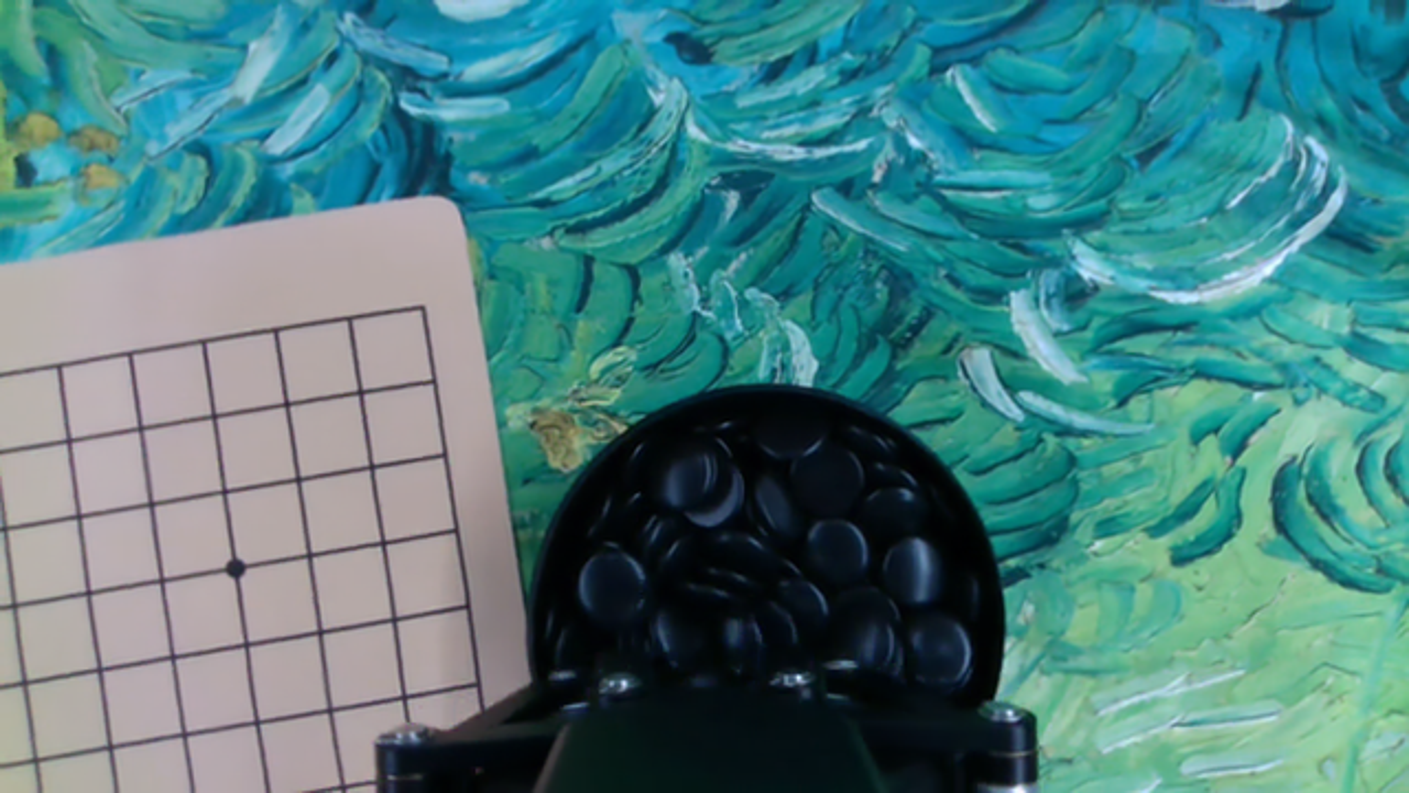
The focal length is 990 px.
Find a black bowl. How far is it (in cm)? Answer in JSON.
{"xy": [765, 542], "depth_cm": 28.2}
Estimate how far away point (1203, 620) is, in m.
0.322
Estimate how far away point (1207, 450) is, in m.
0.324
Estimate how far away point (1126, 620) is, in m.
0.321
